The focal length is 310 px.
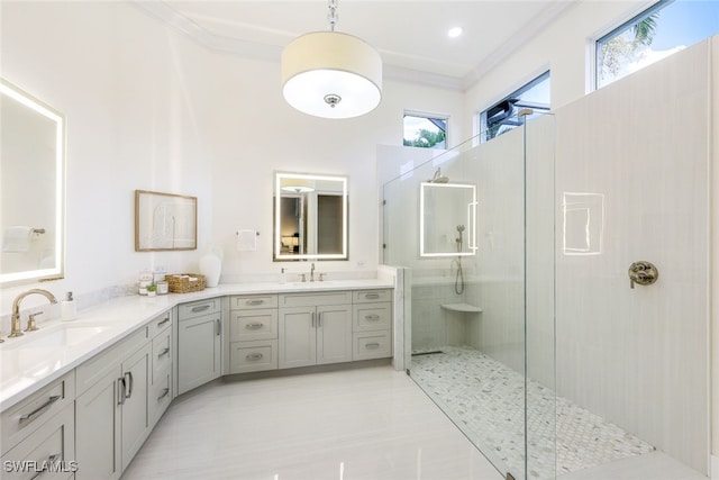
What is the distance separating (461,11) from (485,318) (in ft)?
9.52

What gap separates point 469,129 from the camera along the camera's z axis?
413 cm

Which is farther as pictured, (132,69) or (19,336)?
(132,69)

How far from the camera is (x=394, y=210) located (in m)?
3.72

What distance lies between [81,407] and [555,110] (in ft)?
12.2

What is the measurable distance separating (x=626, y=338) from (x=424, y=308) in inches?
66.1

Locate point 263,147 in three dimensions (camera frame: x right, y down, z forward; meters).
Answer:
(-1.10, -1.05, 3.50)

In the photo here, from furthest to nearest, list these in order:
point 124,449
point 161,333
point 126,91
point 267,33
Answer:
1. point 267,33
2. point 126,91
3. point 161,333
4. point 124,449

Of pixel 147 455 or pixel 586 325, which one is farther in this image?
pixel 586 325

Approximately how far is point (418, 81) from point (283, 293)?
3.15 m

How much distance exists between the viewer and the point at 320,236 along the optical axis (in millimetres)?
3695

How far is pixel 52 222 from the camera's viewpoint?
190 centimetres

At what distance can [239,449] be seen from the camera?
2012 mm

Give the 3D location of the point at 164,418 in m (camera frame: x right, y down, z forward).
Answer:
(-1.49, 1.36, 2.34)

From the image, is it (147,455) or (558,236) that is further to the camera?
(558,236)

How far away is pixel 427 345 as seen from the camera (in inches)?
132

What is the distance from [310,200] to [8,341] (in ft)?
8.62

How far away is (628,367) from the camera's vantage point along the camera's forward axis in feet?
6.91

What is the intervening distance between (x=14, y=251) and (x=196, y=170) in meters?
1.75

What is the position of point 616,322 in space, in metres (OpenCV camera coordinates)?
(1.83, 0.58, 2.18)

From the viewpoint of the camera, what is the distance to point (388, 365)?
11.2ft

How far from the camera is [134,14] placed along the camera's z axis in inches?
106

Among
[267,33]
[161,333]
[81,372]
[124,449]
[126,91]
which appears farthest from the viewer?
[267,33]
